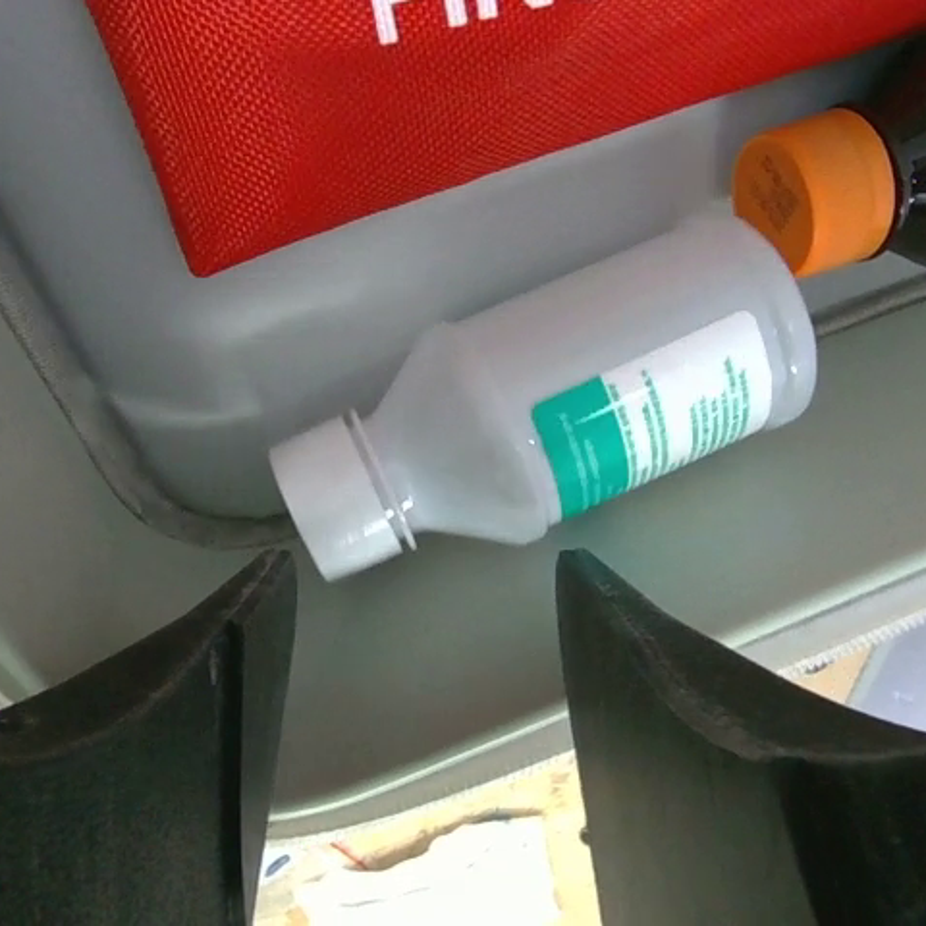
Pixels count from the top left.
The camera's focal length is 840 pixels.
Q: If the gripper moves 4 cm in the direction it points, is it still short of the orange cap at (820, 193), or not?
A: yes
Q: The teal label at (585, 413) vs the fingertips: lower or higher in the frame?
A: higher
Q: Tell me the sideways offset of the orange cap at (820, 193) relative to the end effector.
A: right 7.1 cm
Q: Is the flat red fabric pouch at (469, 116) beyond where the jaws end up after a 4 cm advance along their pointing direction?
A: yes
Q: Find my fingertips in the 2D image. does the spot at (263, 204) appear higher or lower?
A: higher
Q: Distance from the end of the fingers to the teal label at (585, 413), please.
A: about 3.9 cm
